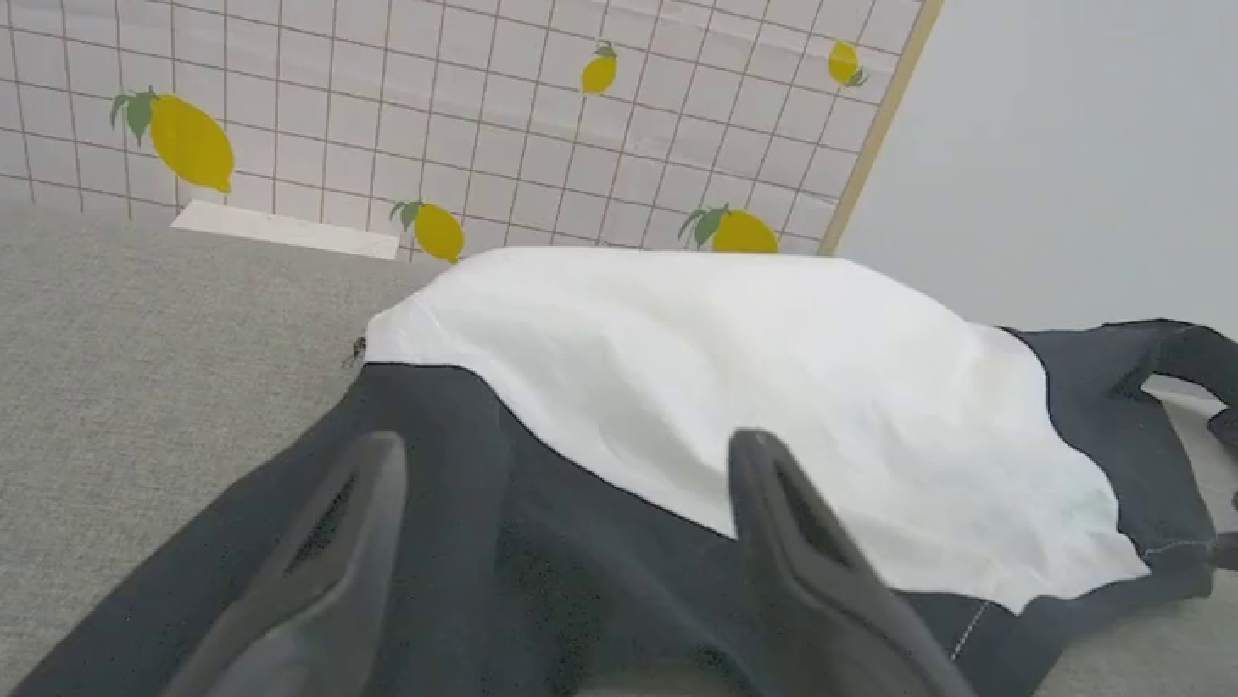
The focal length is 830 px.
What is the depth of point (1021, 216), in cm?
107.3
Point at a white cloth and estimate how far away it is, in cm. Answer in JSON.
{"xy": [641, 351], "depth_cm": 26.8}
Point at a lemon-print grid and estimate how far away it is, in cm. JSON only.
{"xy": [355, 34], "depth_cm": 77.4}
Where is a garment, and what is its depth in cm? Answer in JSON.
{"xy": [565, 585], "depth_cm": 21.0}
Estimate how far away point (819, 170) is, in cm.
85.4
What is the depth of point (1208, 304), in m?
1.134
